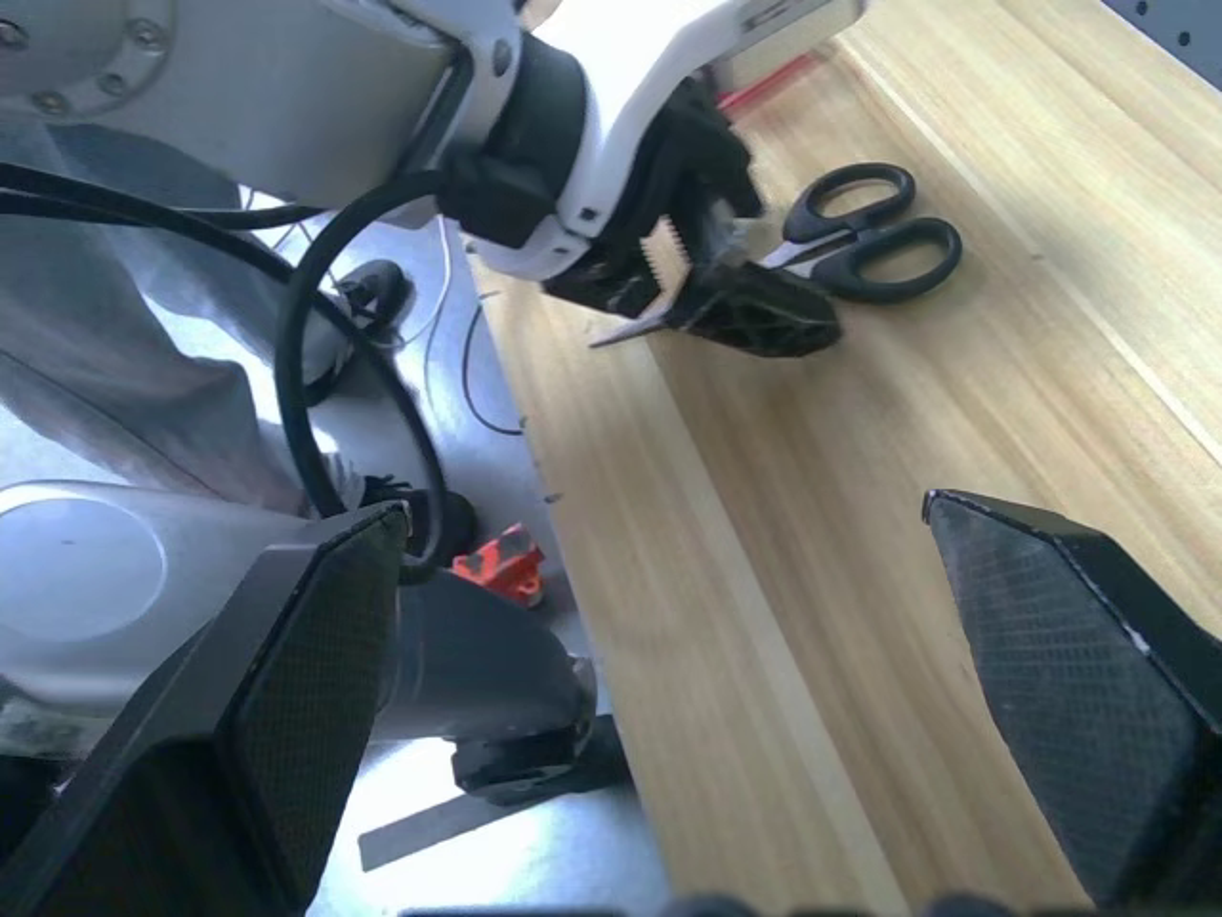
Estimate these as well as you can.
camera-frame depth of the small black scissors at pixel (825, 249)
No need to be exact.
approx. 27 cm
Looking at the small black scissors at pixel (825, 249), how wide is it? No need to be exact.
approx. 6 cm
